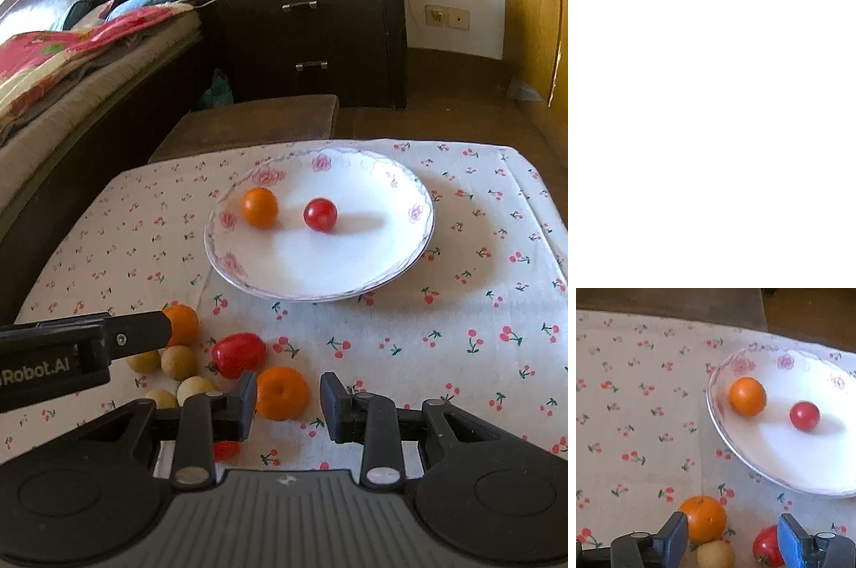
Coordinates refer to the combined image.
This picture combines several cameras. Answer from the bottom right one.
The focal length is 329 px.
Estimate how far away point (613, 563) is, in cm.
8.3
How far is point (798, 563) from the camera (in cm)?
10.1
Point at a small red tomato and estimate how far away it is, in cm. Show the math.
Pixel: (804, 415)
Endpoints: (792, 406), (817, 425)
Size in pixels = sqrt((817 - 792)**2 + (425 - 406)**2) = 31 px
Actual size ~ 2.9 cm
Distance from the camera = focal length * actual size / size in pixels = 329 * 2.9 / 31 = 30.8 cm
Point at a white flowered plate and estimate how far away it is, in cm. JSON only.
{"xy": [827, 473], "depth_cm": 28.7}
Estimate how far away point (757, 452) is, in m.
0.28
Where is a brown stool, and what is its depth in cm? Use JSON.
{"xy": [666, 290], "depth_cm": 42.6}
